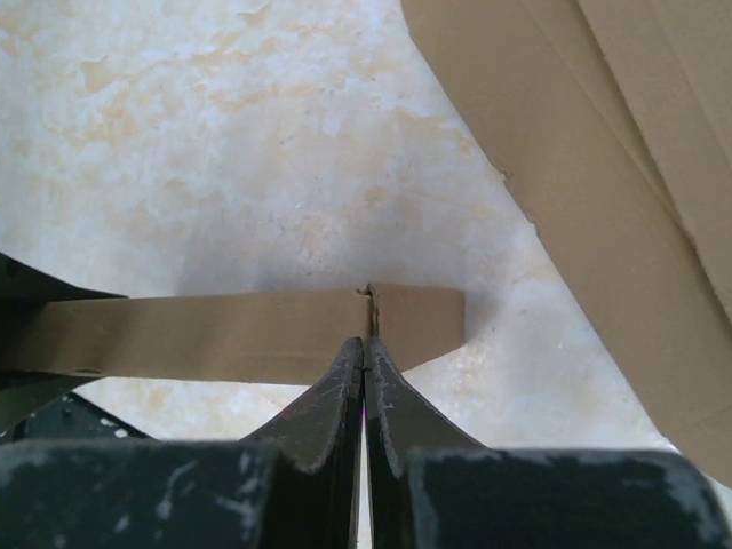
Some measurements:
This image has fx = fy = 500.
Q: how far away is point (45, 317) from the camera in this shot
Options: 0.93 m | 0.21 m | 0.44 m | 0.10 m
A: 0.21 m
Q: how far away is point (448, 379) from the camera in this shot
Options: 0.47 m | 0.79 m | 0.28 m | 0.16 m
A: 0.28 m
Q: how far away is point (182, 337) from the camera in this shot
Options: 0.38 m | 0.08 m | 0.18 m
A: 0.18 m
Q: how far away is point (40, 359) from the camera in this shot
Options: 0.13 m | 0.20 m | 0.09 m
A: 0.20 m
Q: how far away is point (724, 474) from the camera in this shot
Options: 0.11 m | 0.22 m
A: 0.22 m
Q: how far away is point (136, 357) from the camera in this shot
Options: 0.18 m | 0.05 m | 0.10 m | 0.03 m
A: 0.18 m
